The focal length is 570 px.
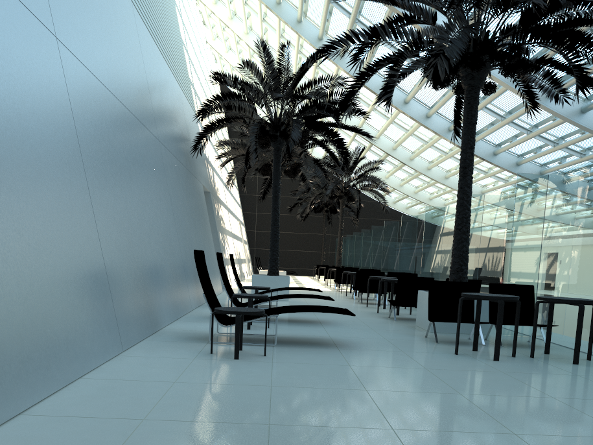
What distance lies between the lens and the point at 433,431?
3558 millimetres

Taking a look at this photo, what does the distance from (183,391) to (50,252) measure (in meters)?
1.59

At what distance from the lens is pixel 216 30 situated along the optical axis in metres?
33.5

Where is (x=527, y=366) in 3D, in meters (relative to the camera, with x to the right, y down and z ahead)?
(2.65, 1.63, 6.29)

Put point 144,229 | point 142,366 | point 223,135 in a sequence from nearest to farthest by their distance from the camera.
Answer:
point 142,366 → point 144,229 → point 223,135

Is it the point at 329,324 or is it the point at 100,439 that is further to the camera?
the point at 329,324

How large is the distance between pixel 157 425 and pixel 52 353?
130cm

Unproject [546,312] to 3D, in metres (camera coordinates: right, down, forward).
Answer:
(3.97, 1.43, 8.91)

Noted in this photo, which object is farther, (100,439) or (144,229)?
(144,229)

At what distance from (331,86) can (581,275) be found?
30.7ft

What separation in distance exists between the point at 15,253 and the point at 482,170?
23.3 metres

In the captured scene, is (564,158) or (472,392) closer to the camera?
(472,392)

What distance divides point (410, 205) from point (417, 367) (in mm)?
33473

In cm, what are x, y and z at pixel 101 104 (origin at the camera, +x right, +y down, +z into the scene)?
(-243, -144, 741)

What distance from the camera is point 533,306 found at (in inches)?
338

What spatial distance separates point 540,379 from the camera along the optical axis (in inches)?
218

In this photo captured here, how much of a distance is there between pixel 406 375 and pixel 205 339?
2880 mm

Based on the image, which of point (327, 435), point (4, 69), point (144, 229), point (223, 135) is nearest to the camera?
point (327, 435)

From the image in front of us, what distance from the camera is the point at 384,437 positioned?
338 centimetres

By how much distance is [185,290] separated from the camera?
10687mm

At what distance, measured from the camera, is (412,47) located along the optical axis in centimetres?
938

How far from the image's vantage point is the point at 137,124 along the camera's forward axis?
9444 millimetres

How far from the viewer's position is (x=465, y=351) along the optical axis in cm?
722
